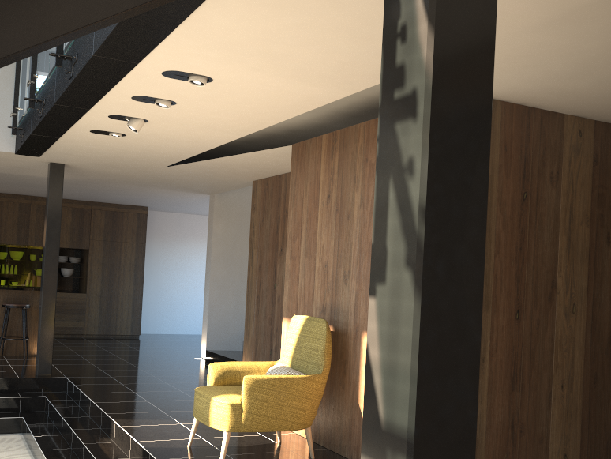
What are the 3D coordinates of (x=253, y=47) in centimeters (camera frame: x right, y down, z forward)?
(-30, -102, 399)

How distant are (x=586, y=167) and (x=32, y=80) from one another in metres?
4.62

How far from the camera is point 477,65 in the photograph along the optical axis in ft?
4.91

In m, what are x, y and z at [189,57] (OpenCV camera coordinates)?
(-0.69, -1.03, 4.20)

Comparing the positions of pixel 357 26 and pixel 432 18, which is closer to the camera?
pixel 432 18

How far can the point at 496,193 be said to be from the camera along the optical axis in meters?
4.85

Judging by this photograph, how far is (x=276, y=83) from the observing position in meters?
4.69

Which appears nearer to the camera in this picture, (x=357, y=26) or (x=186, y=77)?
(x=357, y=26)

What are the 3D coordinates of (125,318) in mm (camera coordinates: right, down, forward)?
(-3640, 1806, 13951)

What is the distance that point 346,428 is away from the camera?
18.2 feet

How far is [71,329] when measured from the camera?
13.4 meters

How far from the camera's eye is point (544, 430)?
499 centimetres

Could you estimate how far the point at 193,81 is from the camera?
4.66 m

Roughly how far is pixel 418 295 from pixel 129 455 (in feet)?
16.3

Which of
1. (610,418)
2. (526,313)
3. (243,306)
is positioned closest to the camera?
(526,313)

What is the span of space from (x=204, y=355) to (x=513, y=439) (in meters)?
7.11

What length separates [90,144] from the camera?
287 inches

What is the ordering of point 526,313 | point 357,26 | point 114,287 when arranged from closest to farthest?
point 357,26, point 526,313, point 114,287

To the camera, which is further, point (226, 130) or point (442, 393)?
point (226, 130)

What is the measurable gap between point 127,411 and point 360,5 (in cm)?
487

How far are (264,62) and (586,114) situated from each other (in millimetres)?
2452

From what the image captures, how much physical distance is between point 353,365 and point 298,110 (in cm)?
204

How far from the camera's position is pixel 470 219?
1476mm
